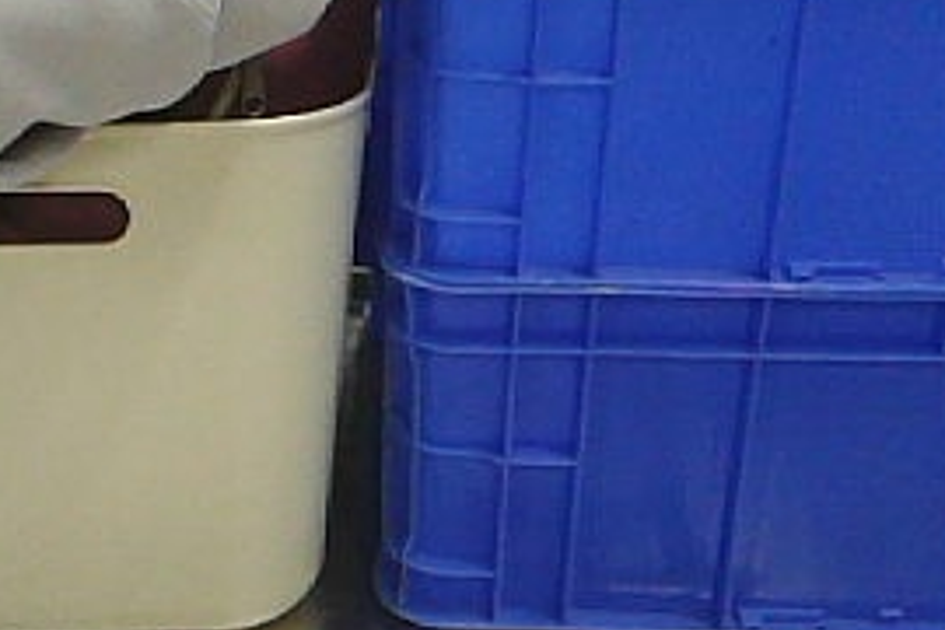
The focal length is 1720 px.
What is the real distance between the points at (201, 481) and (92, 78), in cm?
20.3
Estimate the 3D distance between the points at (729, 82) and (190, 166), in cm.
19.6
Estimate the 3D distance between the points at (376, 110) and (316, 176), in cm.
4.0
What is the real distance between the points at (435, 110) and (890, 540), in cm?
26.1
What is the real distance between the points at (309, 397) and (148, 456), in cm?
6.7
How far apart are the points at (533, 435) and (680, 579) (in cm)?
9.4
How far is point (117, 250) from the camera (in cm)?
63.7
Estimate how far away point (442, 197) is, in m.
0.647
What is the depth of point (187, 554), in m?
0.695
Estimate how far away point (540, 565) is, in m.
0.709
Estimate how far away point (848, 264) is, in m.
0.646
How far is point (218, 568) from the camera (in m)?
0.698
